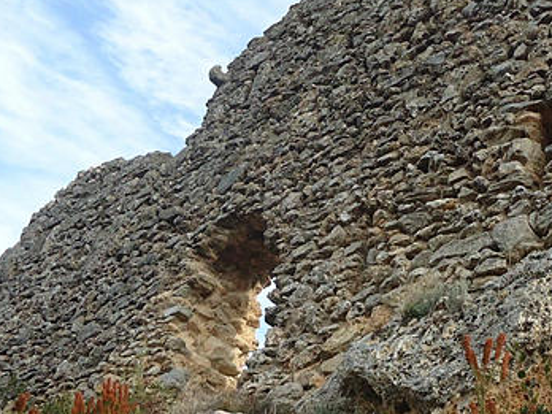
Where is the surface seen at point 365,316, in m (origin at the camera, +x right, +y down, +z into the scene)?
(0.69, 0.84, 5.76)

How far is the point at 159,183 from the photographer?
9450 millimetres

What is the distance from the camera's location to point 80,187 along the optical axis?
11.2 m

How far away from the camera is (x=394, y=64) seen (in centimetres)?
711

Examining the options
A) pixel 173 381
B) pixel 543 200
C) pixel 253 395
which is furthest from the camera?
pixel 173 381

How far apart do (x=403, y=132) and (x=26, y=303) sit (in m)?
5.95

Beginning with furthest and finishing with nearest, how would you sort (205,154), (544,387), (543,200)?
1. (205,154)
2. (543,200)
3. (544,387)

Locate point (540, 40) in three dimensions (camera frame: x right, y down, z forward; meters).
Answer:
(2.07, -1.31, 5.86)

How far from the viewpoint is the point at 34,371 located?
8.93 meters

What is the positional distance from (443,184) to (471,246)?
2.62 ft

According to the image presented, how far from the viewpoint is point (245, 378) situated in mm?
6294

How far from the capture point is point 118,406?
14.2 ft

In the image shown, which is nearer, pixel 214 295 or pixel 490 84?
pixel 490 84

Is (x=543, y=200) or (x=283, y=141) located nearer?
(x=543, y=200)

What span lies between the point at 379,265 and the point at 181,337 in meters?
2.56

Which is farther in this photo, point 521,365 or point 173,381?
point 173,381

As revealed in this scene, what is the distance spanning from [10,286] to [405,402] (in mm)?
7964

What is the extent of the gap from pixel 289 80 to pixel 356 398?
4.54 metres

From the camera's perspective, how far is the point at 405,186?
6140 mm

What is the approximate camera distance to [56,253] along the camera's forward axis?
10.5 meters

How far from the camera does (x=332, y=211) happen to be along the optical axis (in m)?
6.70

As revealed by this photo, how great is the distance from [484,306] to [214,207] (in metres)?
4.38

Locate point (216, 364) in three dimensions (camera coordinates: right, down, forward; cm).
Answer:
(-59, 161, 787)
